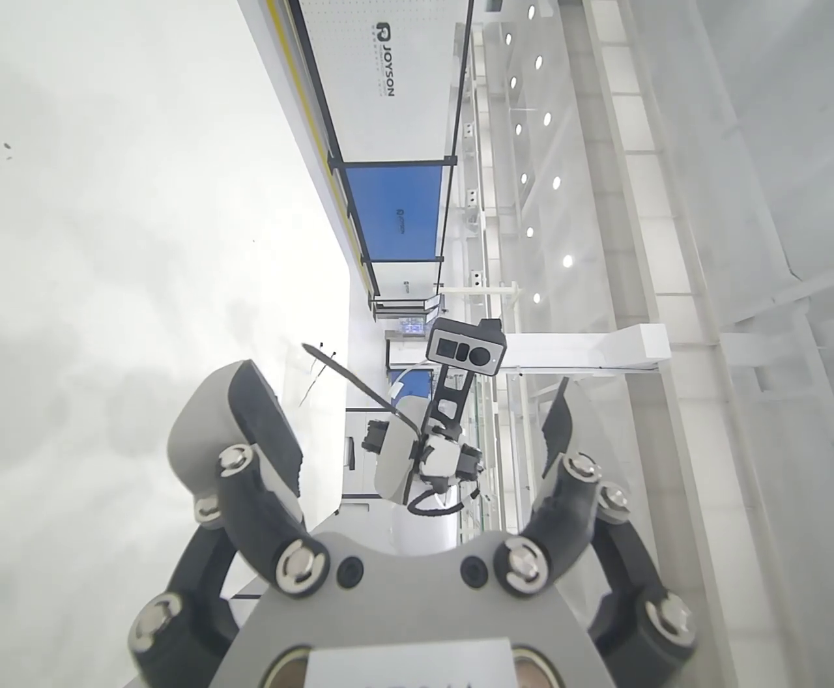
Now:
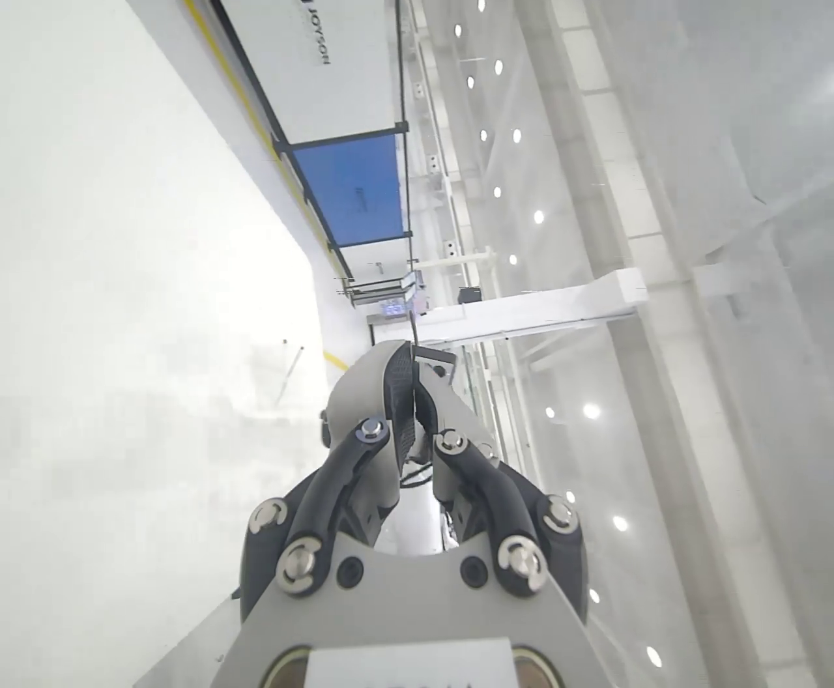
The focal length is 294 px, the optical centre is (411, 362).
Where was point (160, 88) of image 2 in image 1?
[257, 92]
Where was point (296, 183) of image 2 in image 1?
[342, 197]
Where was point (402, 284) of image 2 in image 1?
[426, 305]
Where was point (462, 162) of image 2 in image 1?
[500, 200]
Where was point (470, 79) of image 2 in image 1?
[518, 127]
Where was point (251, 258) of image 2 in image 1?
[303, 259]
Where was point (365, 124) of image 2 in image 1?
[415, 154]
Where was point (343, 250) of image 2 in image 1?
[374, 265]
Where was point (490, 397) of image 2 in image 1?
[495, 431]
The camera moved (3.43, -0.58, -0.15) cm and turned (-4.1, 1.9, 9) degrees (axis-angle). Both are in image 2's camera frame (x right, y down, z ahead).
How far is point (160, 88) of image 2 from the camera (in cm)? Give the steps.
Match in image 1: (257, 92)
Lens distortion: too large to triangulate
Depth ~ 30.6 cm
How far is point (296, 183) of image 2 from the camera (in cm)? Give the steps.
Match in image 1: (342, 197)
Lens distortion: small
Without the rotation = (342, 197) rotated by (4.1, -1.9, -9) degrees = (300, 181)
Disparity in x = 300 - 296 = 4 px, too small to triangulate
Depth ~ 262.0 cm
